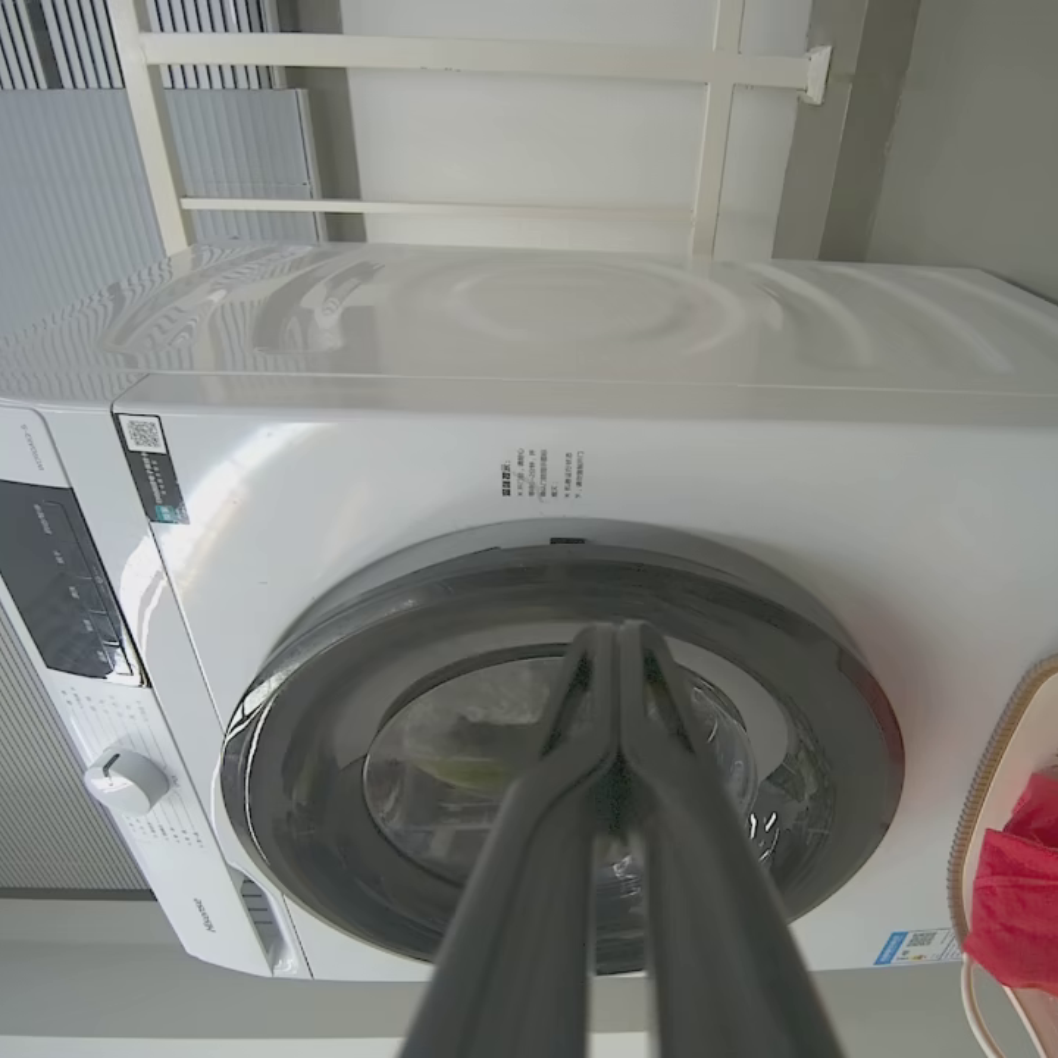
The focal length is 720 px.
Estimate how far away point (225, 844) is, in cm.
54.5
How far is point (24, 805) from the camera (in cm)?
156.7
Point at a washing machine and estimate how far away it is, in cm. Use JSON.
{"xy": [338, 465], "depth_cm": 37.1}
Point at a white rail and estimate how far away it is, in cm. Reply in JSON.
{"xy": [717, 68], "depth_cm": 90.2}
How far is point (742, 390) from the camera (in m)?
0.395
